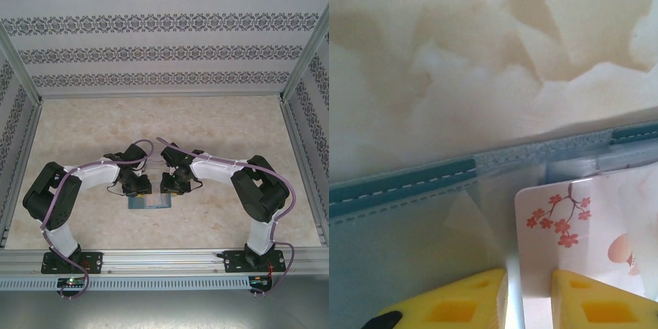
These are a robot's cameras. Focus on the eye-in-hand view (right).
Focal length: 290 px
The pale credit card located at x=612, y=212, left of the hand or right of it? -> right
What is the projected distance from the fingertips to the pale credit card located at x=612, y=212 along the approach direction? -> roughly 9 millimeters
